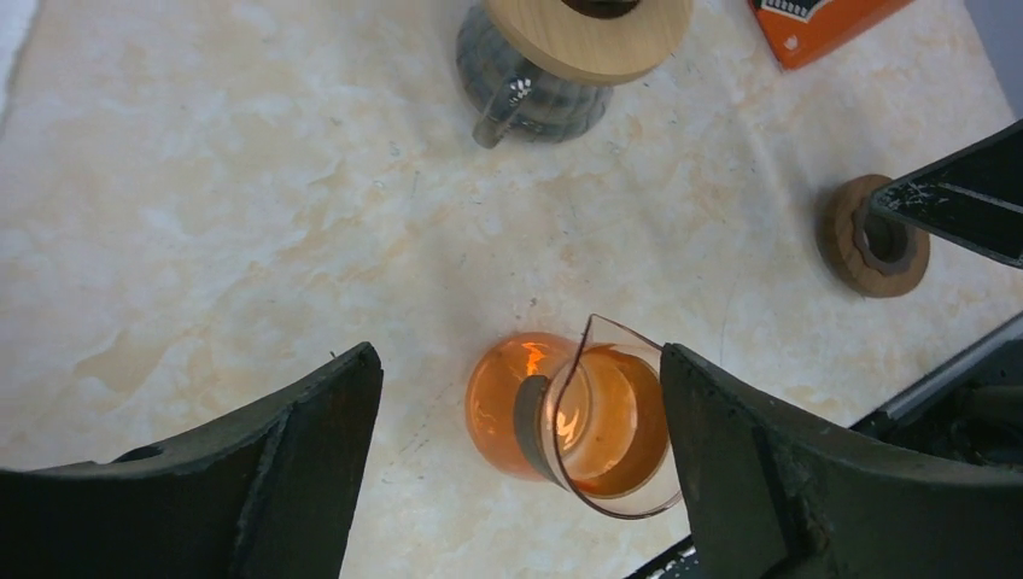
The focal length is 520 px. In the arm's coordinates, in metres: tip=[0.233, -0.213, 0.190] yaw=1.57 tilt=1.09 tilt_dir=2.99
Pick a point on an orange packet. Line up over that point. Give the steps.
Orange packet: at (820, 24)
Where the gripper would land: (440, 376)
Error right in the image ~ 0.274 m
Error up in the image ~ 0.266 m
Image right, in the arm's axes = (cos(yaw), sin(yaw)) = (cos(1.57), sin(1.57)) = (0.001, 1.000)
Image up, in the arm's axes = (-sin(yaw), cos(yaw)) = (-1.000, 0.001)
Move = error right * image right + error up * image up = 0.274 * (0.001, 1.000) + 0.266 * (-1.000, 0.001) = (-0.266, 0.274) m
Target = tip + move = (0.233, -0.213) + (-0.266, 0.274) = (-0.033, 0.061) m
Length of the move = sqrt((-0.266)**2 + 0.274**2) = 0.382 m
Lined up to begin with (within 0.02 m)? 0.382 >= 0.02, so no
